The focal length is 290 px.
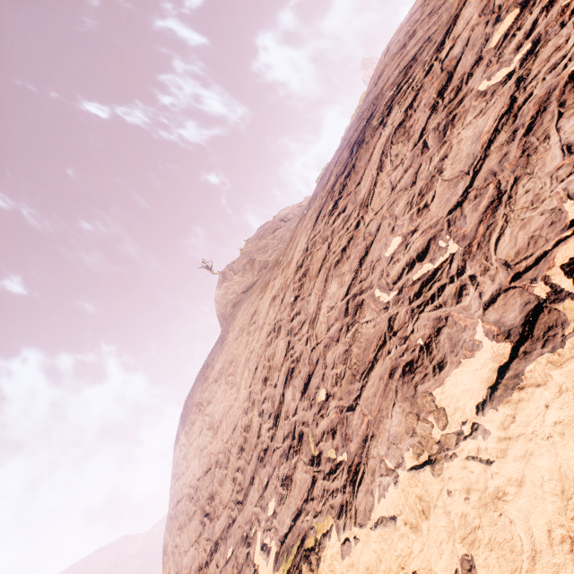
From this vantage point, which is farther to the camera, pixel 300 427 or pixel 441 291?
pixel 300 427

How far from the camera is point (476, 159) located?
3291 millimetres

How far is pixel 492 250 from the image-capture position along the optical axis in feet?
8.31

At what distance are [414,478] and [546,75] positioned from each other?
12.6 feet

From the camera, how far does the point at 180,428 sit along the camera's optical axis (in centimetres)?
1817

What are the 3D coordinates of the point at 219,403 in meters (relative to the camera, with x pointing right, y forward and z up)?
(-3.38, 14.34, -5.80)

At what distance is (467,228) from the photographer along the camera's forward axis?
2980 mm

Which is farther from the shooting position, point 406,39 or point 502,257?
point 406,39

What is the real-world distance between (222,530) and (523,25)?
13.7 m

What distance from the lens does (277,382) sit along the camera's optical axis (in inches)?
334

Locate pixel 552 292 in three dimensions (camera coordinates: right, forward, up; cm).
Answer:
(170, 183, -4)

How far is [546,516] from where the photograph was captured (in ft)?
4.42

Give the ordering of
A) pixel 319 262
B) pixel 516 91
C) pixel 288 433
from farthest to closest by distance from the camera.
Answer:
pixel 319 262 → pixel 288 433 → pixel 516 91

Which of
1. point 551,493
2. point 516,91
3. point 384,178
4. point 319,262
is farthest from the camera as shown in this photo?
point 319,262

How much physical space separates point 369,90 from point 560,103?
10.3 metres

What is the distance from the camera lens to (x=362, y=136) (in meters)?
7.87

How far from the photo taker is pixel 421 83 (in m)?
5.44

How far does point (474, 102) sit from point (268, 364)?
8.37m

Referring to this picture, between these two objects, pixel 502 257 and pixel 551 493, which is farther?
pixel 502 257

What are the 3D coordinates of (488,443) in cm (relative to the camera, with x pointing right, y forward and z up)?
(132, 188, -102)

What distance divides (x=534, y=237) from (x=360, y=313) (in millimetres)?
2988

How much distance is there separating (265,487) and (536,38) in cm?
922

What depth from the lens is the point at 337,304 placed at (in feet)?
19.8
